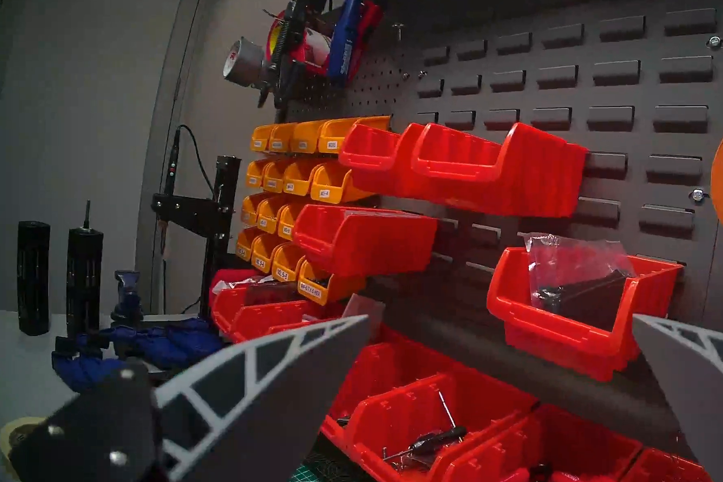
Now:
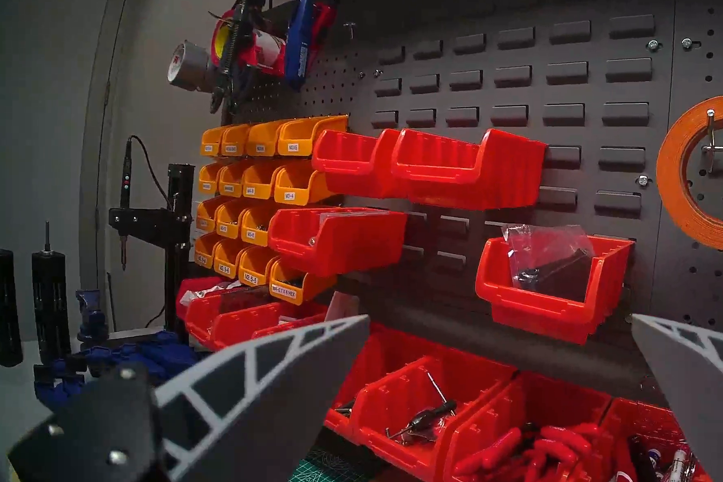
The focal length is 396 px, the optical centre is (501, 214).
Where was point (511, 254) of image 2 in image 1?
[531, 267]
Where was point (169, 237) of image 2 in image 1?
[211, 227]
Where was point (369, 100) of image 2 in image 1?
[412, 101]
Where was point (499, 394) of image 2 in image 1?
[511, 427]
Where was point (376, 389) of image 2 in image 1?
[377, 404]
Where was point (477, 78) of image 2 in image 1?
[520, 79]
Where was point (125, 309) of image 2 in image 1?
[176, 295]
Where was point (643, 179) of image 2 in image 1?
[697, 193]
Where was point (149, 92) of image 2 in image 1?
[216, 89]
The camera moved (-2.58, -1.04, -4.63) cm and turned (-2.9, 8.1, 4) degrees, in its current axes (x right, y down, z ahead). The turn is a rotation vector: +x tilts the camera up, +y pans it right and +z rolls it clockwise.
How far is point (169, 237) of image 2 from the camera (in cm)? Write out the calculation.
Match in image 1: (211, 227)
Lens distortion: too large to triangulate
Depth by eye ≈ 65.8 cm
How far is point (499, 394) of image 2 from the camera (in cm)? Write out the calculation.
Match in image 1: (511, 427)
Lens distortion: too large to triangulate
Depth by eye ≈ 40.6 cm
